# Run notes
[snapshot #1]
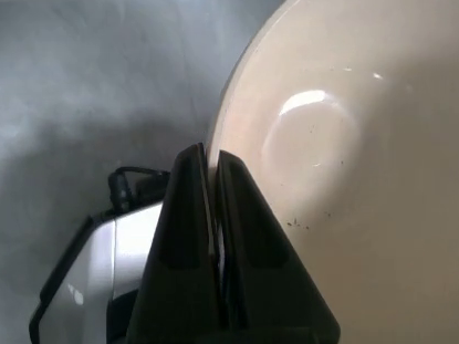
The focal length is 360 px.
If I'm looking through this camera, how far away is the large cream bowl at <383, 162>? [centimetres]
17 centimetres.
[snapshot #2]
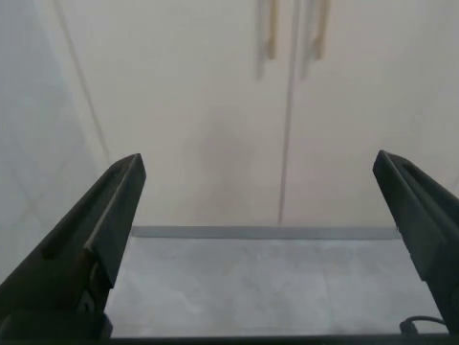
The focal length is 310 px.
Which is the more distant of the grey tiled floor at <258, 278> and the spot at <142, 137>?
The grey tiled floor at <258, 278>.
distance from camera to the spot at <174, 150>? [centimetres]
66 centimetres.
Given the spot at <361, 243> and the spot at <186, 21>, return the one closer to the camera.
The spot at <186, 21>.
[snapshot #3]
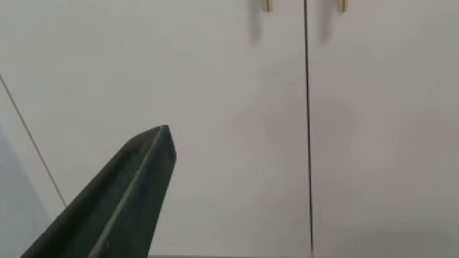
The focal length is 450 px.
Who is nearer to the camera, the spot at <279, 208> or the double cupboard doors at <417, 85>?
The double cupboard doors at <417, 85>.
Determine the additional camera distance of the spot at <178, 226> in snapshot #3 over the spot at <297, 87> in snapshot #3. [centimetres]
17 centimetres.
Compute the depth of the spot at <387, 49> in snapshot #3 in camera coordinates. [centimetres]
50 centimetres.
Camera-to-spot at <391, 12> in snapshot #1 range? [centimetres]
14 centimetres.
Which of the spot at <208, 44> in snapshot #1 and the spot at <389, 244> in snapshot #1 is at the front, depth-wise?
The spot at <389, 244> in snapshot #1.
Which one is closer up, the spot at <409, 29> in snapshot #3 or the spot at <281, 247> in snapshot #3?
The spot at <409, 29> in snapshot #3.
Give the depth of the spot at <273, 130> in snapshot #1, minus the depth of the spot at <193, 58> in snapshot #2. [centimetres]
-39 centimetres.
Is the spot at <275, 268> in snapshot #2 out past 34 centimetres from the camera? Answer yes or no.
Yes.
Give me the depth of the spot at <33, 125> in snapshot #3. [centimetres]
64 centimetres.
